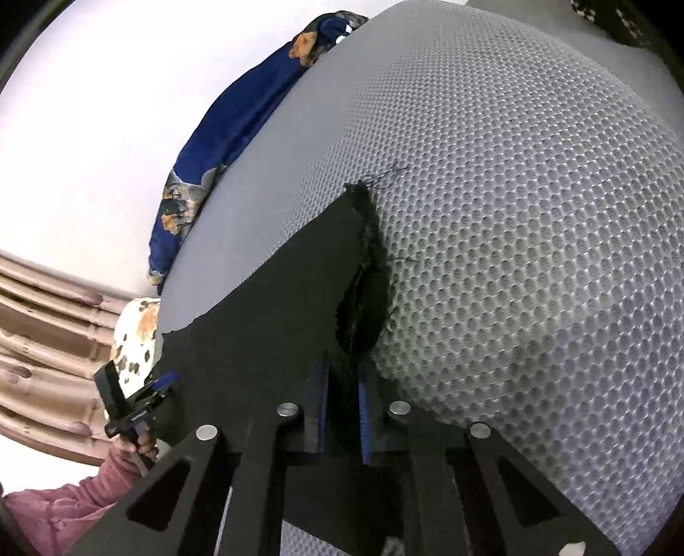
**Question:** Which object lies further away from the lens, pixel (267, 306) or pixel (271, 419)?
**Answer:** My answer is pixel (267, 306).

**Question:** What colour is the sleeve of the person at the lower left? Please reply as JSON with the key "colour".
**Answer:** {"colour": "pink"}

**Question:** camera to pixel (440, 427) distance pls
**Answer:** Pixel (440, 427) sits about 0.065 m away.

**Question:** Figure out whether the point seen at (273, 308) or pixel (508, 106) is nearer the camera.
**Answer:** Pixel (508, 106).

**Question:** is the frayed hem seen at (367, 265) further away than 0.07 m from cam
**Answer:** yes

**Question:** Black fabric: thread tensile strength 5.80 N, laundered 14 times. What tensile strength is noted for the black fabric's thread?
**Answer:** 5.80 N

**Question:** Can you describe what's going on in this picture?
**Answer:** A dark gripper reaches over a grey, mesh-textured padded surface, with a piece of black fabric with a ragged edge between its fingers. Patterned cloth lies along the far edge, next to a white wall and some pinkish-beige gathered fabric. At the lower left, a hand coming out of a pink sleeve holds another black device.

